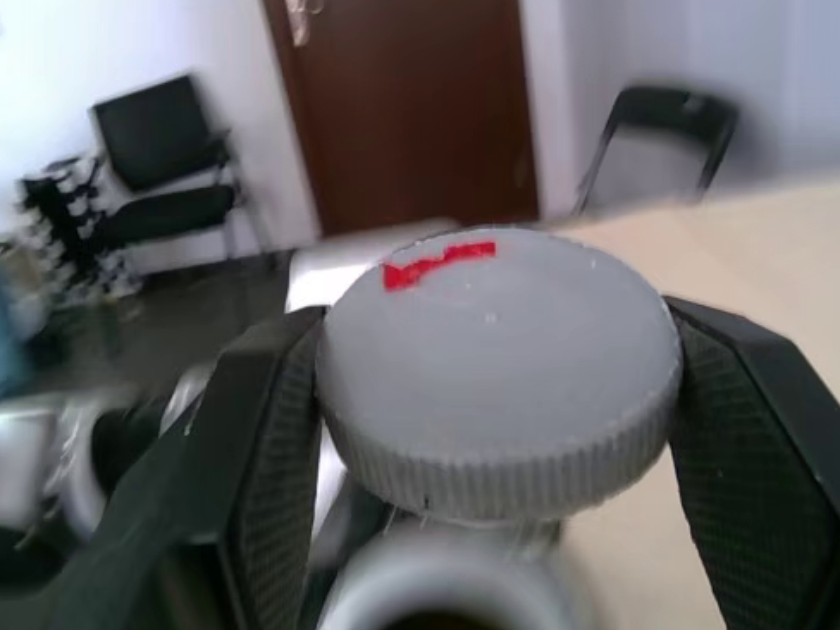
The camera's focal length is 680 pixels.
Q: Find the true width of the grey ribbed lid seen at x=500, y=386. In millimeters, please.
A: About 47 mm.
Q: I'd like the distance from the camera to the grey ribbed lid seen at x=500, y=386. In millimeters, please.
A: 84 mm, roughly.
